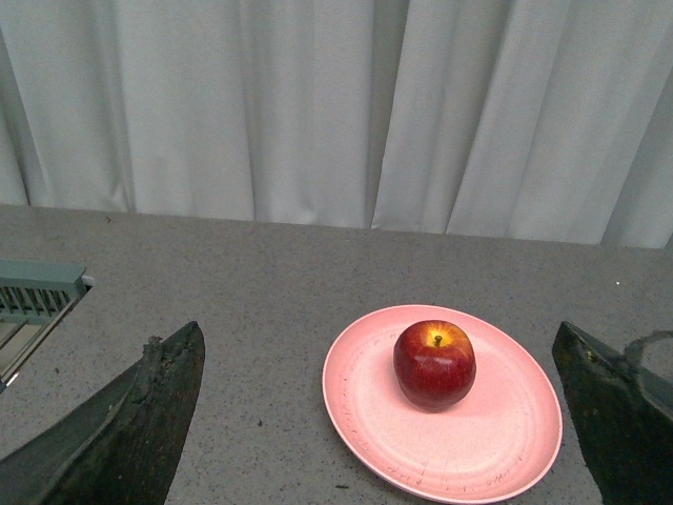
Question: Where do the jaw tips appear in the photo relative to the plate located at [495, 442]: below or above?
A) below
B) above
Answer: B)

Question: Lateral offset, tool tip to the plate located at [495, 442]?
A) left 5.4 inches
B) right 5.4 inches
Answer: B)

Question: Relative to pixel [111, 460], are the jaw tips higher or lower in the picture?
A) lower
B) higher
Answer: B)

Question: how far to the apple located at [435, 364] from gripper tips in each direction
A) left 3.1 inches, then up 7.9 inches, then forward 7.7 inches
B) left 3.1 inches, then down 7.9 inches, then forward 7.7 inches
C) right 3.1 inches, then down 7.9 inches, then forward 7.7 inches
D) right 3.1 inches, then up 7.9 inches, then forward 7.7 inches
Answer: C)

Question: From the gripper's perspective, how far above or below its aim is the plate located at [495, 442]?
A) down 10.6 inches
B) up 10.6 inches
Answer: A)

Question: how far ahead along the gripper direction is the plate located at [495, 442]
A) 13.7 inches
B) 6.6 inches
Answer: B)

